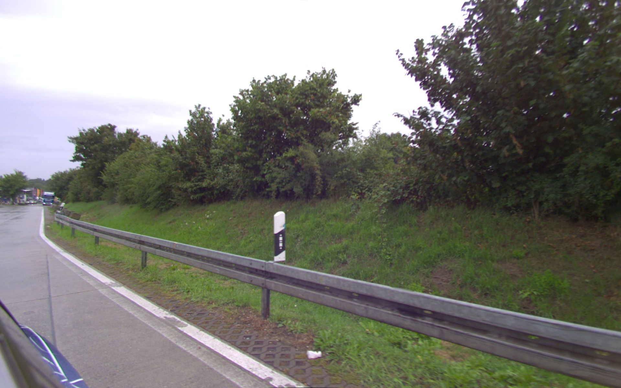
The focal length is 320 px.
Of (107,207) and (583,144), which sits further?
(107,207)

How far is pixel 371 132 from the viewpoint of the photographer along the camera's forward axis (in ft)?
33.2

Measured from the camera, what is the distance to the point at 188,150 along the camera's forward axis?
13.3 m

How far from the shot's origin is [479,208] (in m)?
6.40

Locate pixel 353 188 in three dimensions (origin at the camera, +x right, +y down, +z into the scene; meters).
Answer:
(1.31, -0.14, 8.92)

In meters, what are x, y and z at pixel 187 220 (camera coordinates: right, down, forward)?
(-4.65, 1.08, 12.72)

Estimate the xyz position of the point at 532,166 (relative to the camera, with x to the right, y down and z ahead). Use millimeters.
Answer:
(3959, -451, 5644)

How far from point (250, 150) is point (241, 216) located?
2167 mm

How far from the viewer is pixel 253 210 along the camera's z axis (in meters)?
10.6

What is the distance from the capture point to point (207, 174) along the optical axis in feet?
45.1

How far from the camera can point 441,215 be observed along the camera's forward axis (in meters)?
6.52

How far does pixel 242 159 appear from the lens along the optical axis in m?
11.2

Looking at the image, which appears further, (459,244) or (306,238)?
(306,238)

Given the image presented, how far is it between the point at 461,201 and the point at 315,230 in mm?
3322

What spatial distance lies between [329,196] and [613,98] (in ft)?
20.8

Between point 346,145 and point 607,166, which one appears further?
point 346,145

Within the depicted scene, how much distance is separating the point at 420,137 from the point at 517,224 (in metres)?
2.30

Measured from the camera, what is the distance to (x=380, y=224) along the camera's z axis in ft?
22.8

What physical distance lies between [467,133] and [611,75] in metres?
2.04

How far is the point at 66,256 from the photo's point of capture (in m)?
8.17

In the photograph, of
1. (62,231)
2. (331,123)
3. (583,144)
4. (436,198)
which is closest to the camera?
(583,144)

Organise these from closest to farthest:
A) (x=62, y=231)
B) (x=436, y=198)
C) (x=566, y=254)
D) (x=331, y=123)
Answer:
(x=566, y=254) < (x=436, y=198) < (x=331, y=123) < (x=62, y=231)

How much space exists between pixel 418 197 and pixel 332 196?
316 cm
